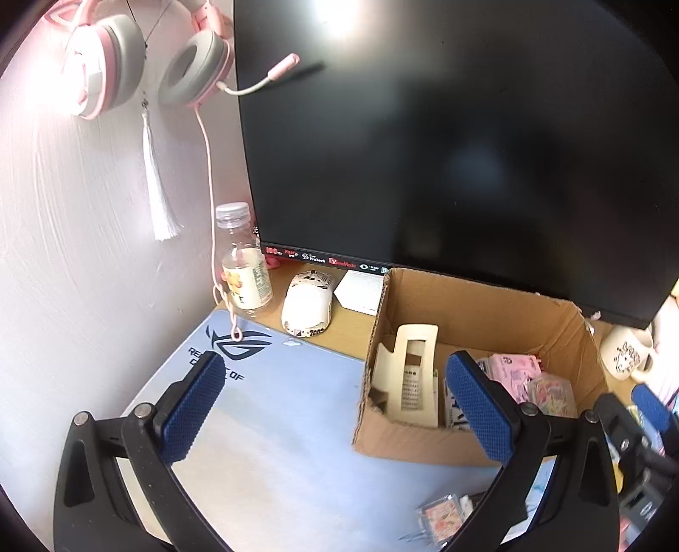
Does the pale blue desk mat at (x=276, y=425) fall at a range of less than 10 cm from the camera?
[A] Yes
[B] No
[B]
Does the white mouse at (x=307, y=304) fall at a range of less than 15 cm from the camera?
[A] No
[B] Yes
[A]
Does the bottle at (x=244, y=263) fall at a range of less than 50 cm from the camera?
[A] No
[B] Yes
[B]
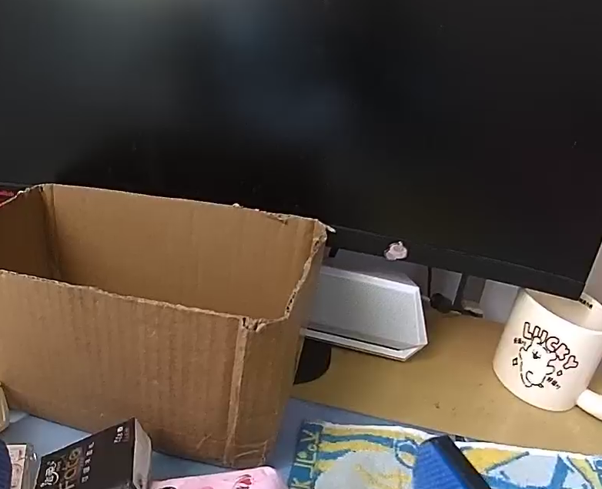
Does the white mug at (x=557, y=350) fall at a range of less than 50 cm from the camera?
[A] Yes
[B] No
[A]
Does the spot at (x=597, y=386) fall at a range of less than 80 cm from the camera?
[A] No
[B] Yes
[B]
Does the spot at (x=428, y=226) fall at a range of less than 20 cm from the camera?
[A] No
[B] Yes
[A]
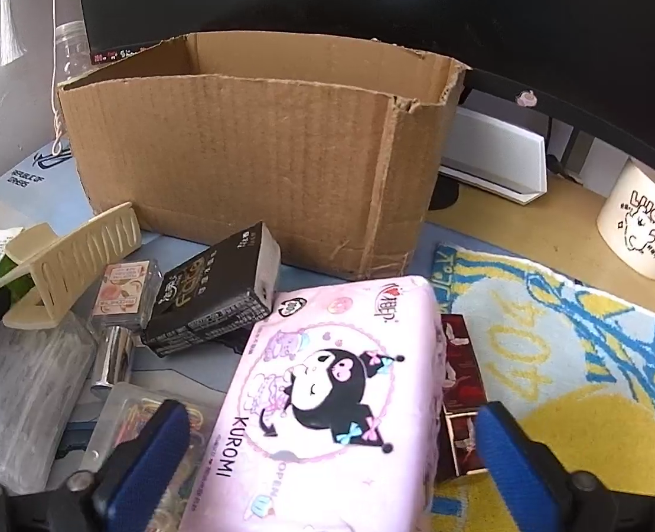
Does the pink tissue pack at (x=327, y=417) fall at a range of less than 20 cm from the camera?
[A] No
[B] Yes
[B]
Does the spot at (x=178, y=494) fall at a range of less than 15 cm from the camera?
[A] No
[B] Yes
[B]
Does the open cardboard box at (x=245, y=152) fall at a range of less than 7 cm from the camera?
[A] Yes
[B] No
[B]
